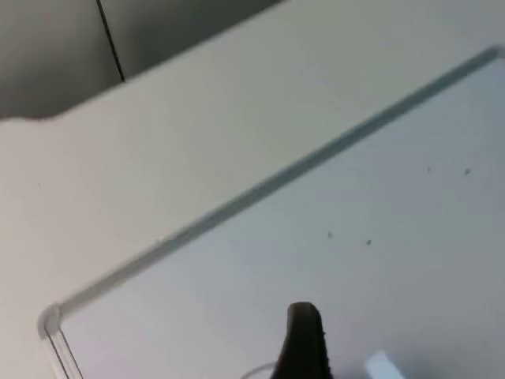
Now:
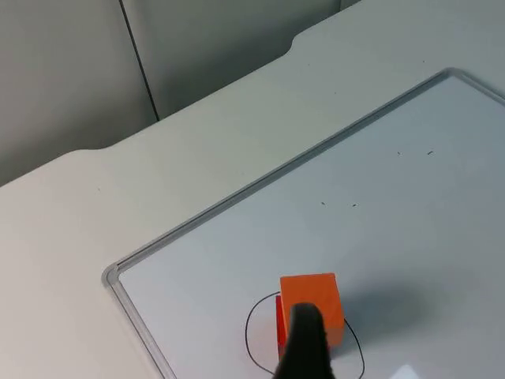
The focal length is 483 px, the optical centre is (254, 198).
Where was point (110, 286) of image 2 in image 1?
[49, 337]
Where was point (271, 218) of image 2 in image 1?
[265, 249]
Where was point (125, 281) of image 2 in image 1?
[68, 332]
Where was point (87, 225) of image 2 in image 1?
[21, 242]
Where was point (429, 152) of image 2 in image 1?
[467, 168]
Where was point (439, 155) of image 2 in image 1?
[478, 173]
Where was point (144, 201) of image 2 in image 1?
[98, 212]
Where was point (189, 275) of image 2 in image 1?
[155, 328]
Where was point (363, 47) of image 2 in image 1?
[386, 9]
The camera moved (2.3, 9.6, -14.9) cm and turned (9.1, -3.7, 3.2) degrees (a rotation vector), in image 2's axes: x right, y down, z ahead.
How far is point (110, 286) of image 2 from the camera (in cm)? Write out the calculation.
Match in image 1: (49, 337)
Lens distortion: small
With the camera's turn undone = (49, 337) rotated by (-9.1, 3.7, -3.2) degrees = (84, 431)
Disparity in y = 431 - 286 = 145 px
Pixels from centre = 431 - 198 = 233 px
Depth = (focal length · move down - pixels from centre · move ahead) / disparity = (483 · 9.6 - 233 · (-14.9)) / 145 = (4636.8 - (-3471.7)) / 145 = 8108.5 / 145 = 55.9 cm
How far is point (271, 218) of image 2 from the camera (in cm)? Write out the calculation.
Match in image 1: (265, 249)
Lens distortion: small
With the camera's turn undone = (265, 249) rotated by (-9.1, 3.7, -3.2) degrees = (302, 327)
Disparity in y = 327 - 218 = 109 px
Pixels from centre = 327 - 198 = 129 px
Depth = (focal length · move down - pixels from centre · move ahead) / disparity = (483 · 9.6 - 129 · (-14.9)) / 109 = (4636.8 - (-1922.1)) / 109 = 6558.9 / 109 = 60.2 cm
